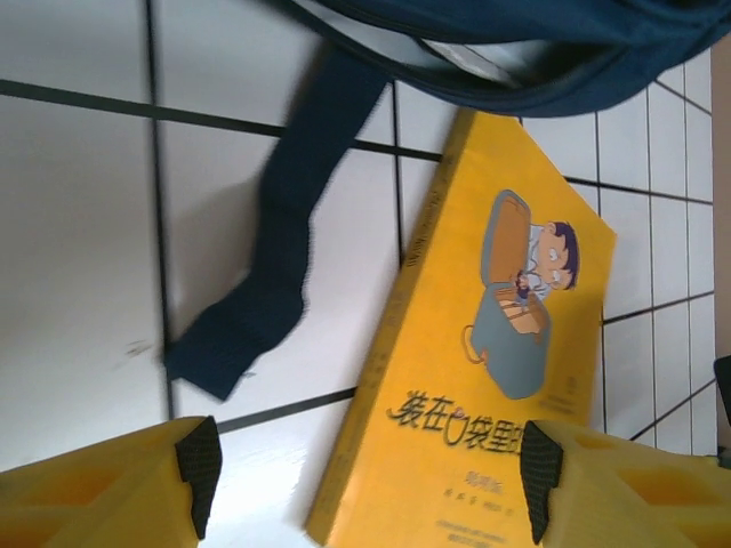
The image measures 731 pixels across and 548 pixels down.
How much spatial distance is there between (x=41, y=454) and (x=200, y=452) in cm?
6.2

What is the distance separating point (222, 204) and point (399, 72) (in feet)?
0.243

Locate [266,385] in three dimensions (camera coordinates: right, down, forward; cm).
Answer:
(-3.3, 3.8, 15.6)

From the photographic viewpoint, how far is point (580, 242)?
270 mm

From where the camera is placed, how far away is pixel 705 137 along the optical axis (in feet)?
1.602

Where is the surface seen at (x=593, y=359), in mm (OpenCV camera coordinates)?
(141, 51, 276)

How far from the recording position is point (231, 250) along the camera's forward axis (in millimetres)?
147

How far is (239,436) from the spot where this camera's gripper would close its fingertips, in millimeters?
73

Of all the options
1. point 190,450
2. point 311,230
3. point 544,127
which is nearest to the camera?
point 190,450

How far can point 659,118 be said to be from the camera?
399 millimetres

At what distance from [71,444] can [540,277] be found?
217 millimetres

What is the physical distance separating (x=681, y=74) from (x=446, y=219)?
40.4 cm

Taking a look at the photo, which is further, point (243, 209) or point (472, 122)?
point (472, 122)

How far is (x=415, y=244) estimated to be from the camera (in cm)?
19.7

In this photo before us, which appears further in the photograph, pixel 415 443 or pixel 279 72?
pixel 415 443

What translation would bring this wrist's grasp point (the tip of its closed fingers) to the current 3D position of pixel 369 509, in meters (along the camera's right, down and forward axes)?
(0.001, 0.053, 0.075)

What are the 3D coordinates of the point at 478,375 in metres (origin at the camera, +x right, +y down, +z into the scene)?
(0.053, 0.045, 0.208)

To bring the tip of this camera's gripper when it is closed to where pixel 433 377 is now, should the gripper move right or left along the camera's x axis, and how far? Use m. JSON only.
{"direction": "right", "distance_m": 0.028}

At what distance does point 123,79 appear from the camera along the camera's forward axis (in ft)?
0.419

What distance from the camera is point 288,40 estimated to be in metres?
0.160

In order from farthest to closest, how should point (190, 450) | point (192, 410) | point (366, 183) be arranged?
1. point (366, 183)
2. point (192, 410)
3. point (190, 450)

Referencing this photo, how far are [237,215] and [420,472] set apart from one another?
125 millimetres

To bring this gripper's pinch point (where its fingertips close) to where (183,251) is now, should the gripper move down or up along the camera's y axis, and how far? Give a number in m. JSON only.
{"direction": "up", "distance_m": 0.042}

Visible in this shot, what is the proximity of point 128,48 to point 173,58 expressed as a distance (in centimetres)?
1.2

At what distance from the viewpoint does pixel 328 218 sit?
0.567 ft

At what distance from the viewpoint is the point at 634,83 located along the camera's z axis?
0.190 m

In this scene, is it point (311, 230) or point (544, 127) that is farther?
point (544, 127)
